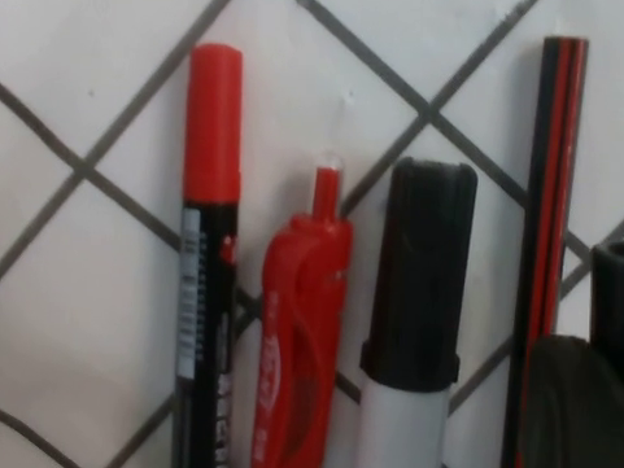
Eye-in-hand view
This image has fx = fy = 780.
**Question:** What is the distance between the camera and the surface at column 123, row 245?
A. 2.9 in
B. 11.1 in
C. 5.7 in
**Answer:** C

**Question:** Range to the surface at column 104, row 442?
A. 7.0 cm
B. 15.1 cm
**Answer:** B

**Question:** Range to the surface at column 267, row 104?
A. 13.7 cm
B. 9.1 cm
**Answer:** A

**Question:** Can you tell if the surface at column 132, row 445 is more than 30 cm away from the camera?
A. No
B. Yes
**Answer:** A

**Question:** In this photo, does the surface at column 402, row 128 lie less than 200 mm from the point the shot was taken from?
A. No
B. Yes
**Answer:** B

